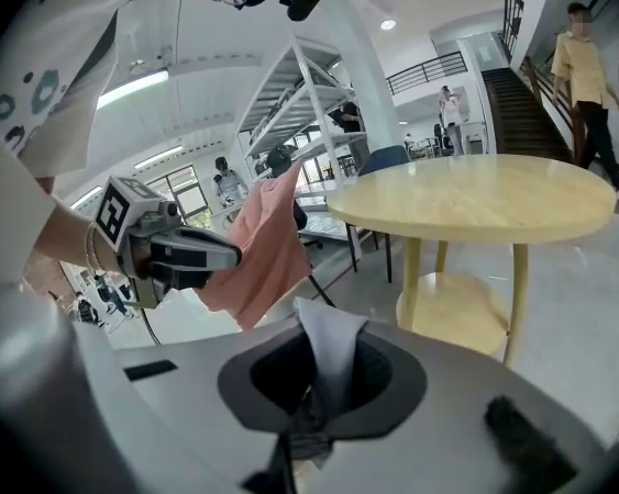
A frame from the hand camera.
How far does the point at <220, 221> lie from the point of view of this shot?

2.17 m.

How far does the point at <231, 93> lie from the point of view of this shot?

2.34 m.

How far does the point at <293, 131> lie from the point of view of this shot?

1.95 m.

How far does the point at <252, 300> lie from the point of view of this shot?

0.74 m.

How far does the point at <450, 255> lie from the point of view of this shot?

0.98 m.

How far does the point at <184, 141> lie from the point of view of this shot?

3.37 m.

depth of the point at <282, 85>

1.32 m.

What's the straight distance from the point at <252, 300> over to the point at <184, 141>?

5.06 m.

